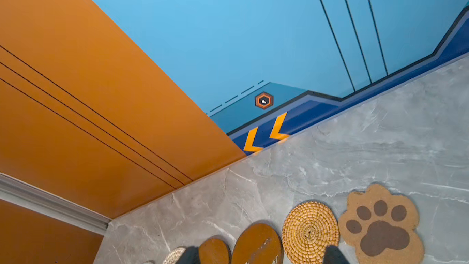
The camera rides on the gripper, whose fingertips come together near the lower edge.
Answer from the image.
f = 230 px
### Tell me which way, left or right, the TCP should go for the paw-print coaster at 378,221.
Right, no doubt.

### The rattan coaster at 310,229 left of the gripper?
no

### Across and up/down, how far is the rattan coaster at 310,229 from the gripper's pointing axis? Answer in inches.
To line the gripper up with the rattan coaster at 310,229 in its own frame, it should move 3.3 inches right and 9.8 inches down.

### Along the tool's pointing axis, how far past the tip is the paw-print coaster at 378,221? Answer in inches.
I'd say 7.6 inches.

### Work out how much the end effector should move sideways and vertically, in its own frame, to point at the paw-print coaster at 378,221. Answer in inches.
It's 7.0 inches right and 7.7 inches down in the gripper's frame.

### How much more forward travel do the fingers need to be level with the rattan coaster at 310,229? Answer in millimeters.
About 225 millimeters.

